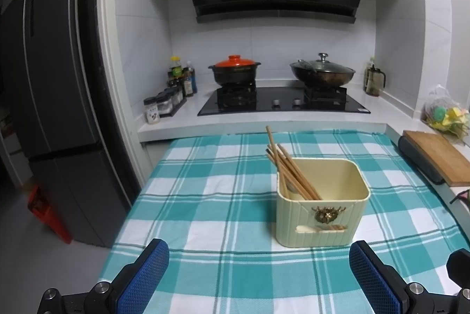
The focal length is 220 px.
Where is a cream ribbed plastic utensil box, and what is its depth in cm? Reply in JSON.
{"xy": [305, 223], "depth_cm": 35.8}
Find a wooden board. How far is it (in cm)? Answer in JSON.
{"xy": [429, 141], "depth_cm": 58.2}
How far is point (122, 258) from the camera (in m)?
0.38
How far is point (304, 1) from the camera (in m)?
0.81
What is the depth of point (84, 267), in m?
1.08
